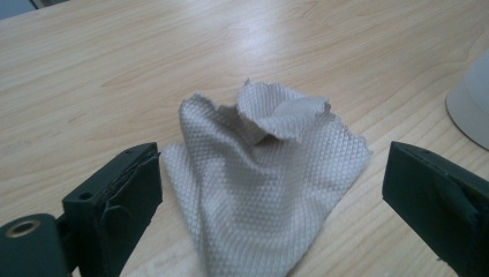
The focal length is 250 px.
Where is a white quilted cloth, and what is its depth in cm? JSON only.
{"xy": [247, 199], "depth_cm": 14.9}
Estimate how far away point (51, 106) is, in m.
0.21
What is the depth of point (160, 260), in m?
0.14
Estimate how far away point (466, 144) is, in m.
0.18
